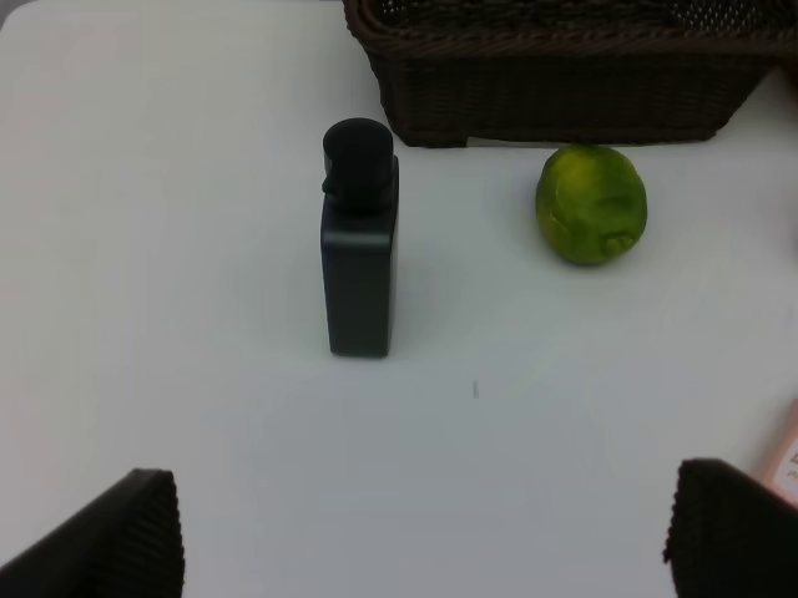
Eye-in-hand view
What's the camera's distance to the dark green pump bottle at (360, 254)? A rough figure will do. roughly 35 cm
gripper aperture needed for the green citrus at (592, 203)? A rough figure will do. roughly 7 cm
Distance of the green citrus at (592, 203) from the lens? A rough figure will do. roughly 45 cm
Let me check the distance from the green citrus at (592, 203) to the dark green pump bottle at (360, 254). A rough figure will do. roughly 17 cm
